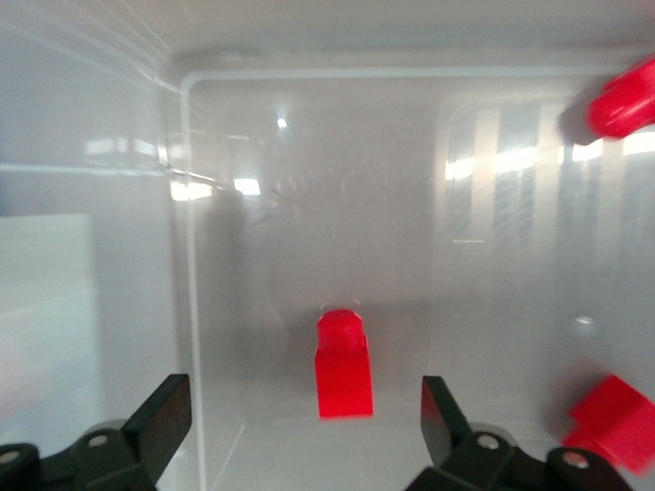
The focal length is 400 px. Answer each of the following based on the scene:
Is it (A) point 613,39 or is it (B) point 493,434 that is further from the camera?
(A) point 613,39

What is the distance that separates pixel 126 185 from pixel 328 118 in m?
0.133

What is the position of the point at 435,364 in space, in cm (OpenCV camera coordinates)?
(6.6, 7.2, 24.9)

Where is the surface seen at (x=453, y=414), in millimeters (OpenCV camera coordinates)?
(37, 50, 120)

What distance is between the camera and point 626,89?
0.202 m

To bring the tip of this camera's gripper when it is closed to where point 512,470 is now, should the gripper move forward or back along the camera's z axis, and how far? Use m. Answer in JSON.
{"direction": "back", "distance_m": 0.066}

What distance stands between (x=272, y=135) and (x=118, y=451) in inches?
7.16

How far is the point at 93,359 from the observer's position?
0.868 ft

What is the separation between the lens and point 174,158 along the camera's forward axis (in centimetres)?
24.2

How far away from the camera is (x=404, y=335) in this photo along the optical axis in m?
0.248

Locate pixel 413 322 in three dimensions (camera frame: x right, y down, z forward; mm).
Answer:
(52, 45, 246)

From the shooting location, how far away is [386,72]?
0.747 feet

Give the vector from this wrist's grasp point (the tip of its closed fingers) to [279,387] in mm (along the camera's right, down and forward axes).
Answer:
(-23, 27, 93)

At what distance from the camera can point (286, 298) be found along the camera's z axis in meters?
0.249

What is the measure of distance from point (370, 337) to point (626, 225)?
16.5 centimetres

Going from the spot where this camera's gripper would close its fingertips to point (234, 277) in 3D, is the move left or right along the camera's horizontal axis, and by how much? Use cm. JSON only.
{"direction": "left", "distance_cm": 5.0}

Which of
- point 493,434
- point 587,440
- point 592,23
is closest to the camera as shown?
point 493,434

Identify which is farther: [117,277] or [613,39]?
[117,277]

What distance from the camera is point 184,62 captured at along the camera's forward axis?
0.235 metres

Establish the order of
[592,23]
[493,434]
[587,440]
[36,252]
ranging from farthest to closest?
[36,252]
[587,440]
[592,23]
[493,434]

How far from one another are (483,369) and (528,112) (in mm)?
157

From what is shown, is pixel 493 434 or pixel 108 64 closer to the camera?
pixel 493 434

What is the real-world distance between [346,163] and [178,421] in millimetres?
161

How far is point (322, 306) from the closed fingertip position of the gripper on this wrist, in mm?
88

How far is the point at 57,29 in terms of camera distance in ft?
0.777

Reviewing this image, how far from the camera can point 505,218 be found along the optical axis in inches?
9.25

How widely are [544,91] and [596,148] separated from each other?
4.5 centimetres
